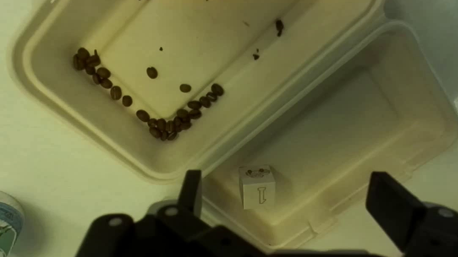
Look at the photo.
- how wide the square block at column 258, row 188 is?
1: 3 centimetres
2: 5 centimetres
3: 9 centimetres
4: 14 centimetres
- 1
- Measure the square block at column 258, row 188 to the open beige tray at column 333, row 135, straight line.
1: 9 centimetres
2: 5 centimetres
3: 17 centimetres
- 1
